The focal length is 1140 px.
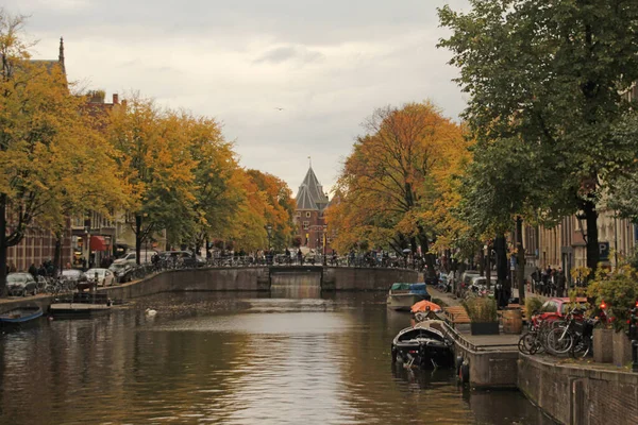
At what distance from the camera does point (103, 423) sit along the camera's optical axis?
29406 millimetres

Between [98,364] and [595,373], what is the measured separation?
23.5 m

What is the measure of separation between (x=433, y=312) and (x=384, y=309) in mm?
25532

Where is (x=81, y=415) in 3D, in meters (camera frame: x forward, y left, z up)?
(30.56, 6.37, -5.46)

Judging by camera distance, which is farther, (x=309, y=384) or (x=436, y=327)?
(x=436, y=327)

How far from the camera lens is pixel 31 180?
60531mm

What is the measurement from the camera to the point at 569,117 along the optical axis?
116 feet

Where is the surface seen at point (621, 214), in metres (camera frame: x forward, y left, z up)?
(33.25, -8.82, -0.05)

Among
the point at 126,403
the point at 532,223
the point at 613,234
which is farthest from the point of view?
the point at 613,234

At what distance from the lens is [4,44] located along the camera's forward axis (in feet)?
203

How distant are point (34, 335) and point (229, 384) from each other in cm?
1942

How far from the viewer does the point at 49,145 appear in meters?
63.0

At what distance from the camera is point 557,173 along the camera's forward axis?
35.6 metres

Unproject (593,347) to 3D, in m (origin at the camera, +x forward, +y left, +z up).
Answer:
(27.62, -6.66, -3.29)

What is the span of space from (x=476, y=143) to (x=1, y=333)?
26506mm

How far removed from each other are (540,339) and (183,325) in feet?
113

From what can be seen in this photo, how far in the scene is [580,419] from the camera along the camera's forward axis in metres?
25.0

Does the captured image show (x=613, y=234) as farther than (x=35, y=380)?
Yes

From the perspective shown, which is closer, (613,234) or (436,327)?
(436,327)

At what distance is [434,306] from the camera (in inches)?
2168

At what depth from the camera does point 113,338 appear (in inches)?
2110

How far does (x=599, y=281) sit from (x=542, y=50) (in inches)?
495

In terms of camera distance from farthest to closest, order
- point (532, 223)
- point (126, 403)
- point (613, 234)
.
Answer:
point (613, 234) → point (532, 223) → point (126, 403)
